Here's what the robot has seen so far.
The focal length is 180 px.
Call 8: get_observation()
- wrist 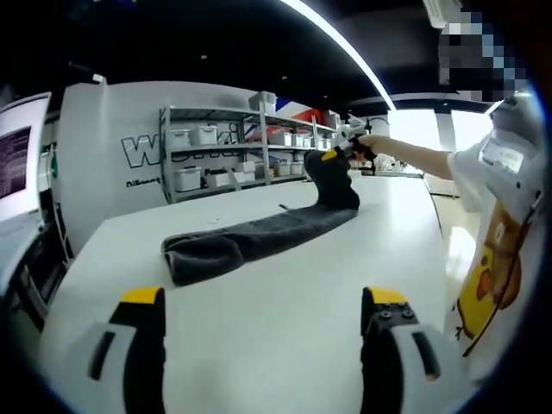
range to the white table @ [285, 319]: 0.169 meters.
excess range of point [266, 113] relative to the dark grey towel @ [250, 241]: 2.631 meters.
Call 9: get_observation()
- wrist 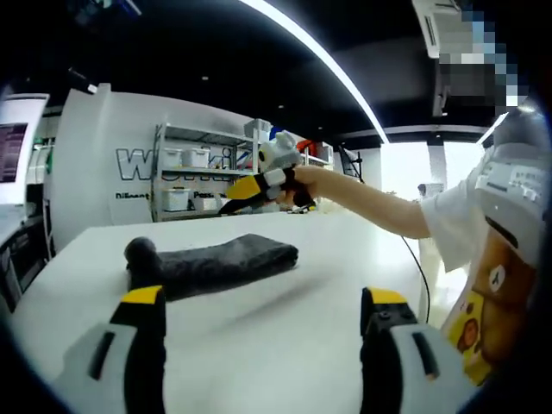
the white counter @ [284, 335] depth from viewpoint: 0.171 meters.
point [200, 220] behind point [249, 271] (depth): 0.800 meters.
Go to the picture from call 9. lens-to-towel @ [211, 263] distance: 0.287 meters.
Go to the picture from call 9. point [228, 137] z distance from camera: 2.791 meters.
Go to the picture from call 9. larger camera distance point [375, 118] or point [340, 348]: Point [375, 118].
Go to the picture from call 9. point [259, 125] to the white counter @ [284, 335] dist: 3.660 meters.
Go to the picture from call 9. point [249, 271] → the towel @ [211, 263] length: 0.072 meters.
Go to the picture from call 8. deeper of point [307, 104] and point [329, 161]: Point [307, 104].
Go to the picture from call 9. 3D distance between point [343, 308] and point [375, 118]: 4.898 meters.
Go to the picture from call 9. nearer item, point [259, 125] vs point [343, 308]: Point [343, 308].
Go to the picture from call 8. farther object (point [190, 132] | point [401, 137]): Point [401, 137].
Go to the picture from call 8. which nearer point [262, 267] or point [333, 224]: Point [262, 267].
